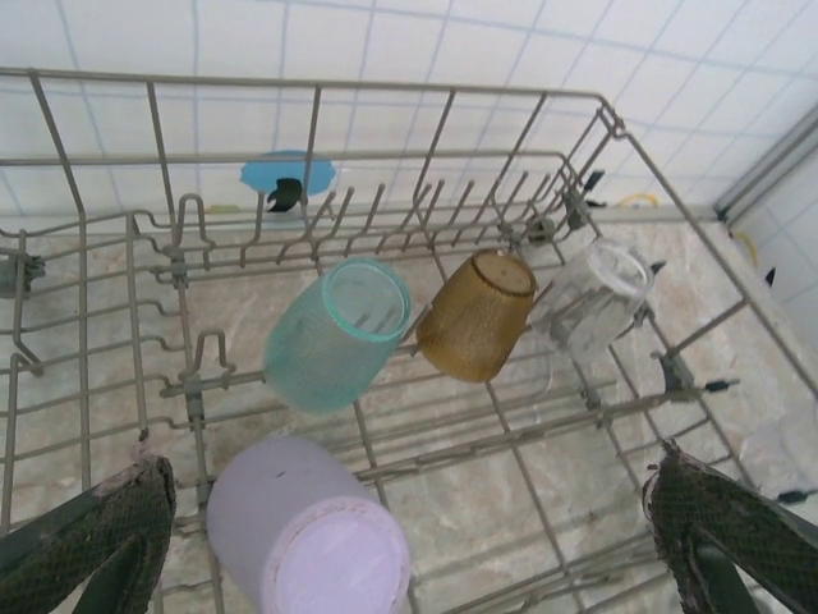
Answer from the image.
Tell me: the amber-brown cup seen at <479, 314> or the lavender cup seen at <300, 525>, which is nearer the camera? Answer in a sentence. Between the amber-brown cup seen at <479, 314> and the lavender cup seen at <300, 525>, the one closer to the camera is the lavender cup.
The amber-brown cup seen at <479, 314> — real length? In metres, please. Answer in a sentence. The span of the amber-brown cup seen at <479, 314> along its longest direction is 0.099 m.
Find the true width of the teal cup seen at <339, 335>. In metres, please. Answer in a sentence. The span of the teal cup seen at <339, 335> from edge to edge is 0.066 m.
